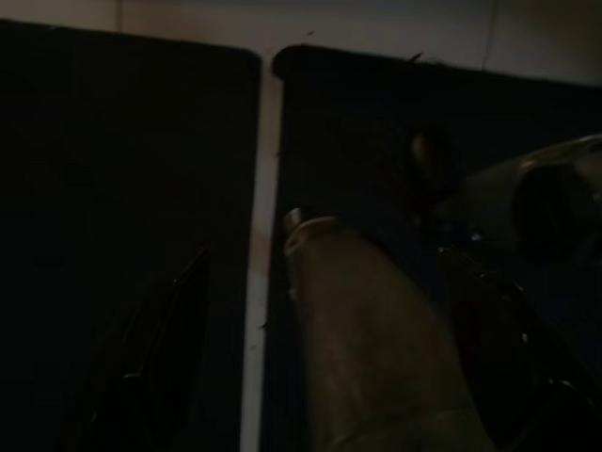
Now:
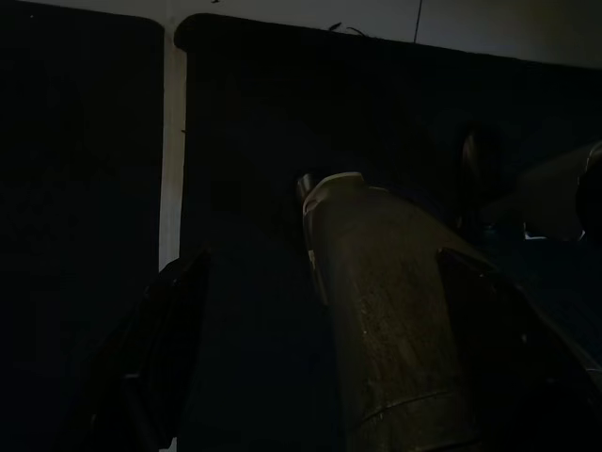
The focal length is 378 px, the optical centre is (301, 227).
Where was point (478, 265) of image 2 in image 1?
on the gripper
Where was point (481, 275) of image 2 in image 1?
on the gripper
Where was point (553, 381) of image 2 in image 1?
on the gripper
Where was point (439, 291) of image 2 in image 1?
on the gripper
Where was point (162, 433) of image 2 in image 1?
on the gripper
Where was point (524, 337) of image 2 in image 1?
on the gripper
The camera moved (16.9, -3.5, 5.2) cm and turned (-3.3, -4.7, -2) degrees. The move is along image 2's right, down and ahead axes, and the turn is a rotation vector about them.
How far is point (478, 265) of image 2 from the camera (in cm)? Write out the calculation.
Same point in image 1: it moves with the camera, so can't triangulate
Estimated depth ~ 8.8 cm
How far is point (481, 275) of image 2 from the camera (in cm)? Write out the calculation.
Same point in image 1: it moves with the camera, so can't triangulate
Estimated depth ~ 8.4 cm
